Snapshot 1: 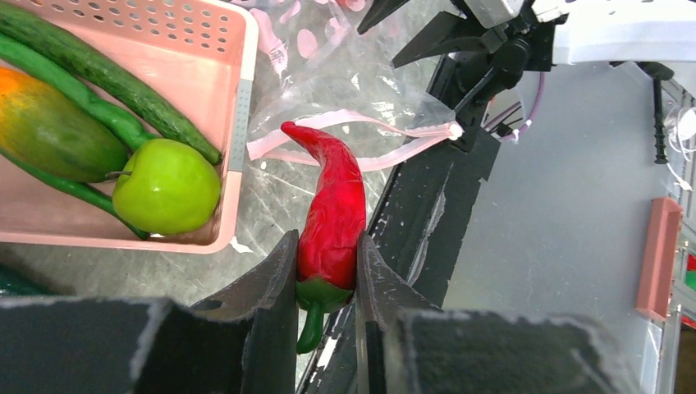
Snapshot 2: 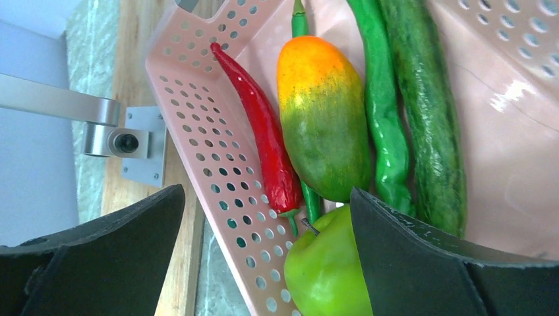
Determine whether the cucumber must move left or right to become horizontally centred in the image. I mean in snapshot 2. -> Left
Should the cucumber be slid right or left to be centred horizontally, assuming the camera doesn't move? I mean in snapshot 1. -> Right
